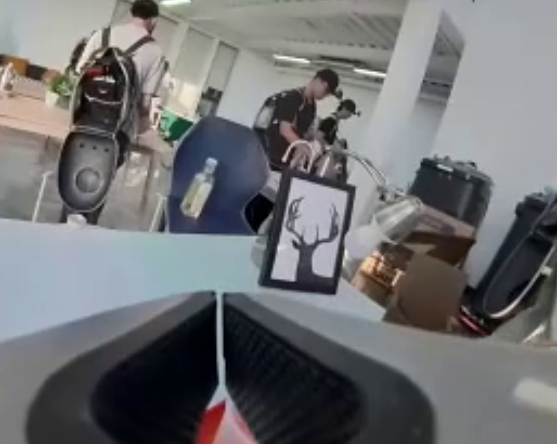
How far away does point column 109, row 336 sit from the point where this was shot? That's 0.08 metres.
how far away is point column 493, row 254 from the camera in this shot Roughly 2.77 metres from the viewpoint.
Measure point column 493, row 254 to point column 109, row 336, straight line. My estimate is 3.31 metres.
